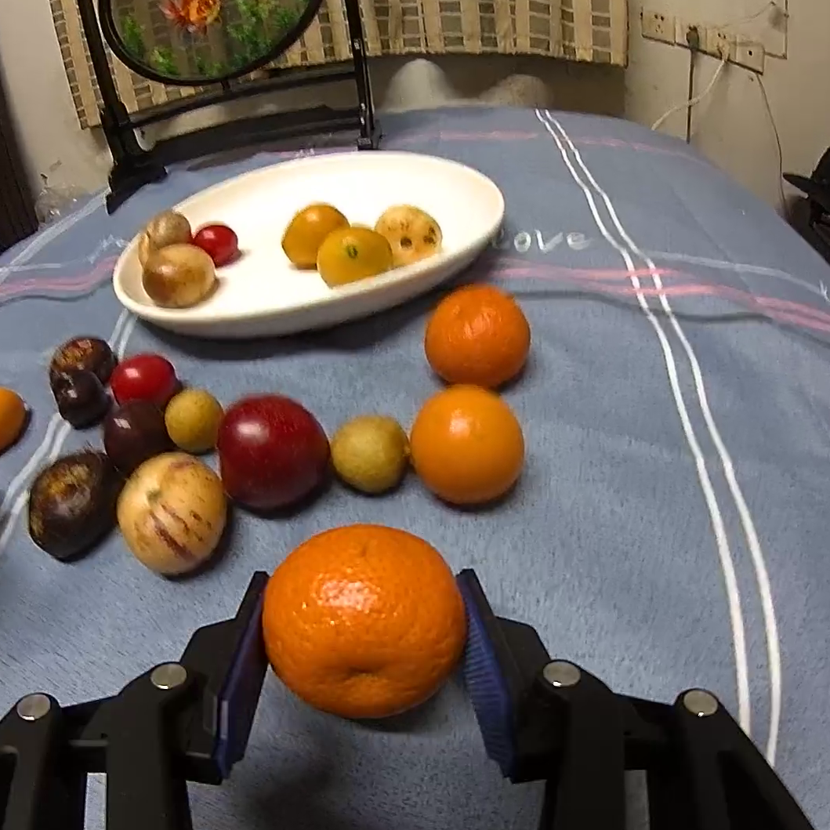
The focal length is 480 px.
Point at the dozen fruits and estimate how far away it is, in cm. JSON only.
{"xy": [263, 451], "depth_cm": 15.1}
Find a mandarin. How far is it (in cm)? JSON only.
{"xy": [365, 617], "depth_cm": 9.0}
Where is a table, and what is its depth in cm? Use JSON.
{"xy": [766, 498], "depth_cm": 13.8}
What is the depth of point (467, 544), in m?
0.151
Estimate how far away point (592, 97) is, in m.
0.795
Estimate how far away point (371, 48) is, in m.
0.764
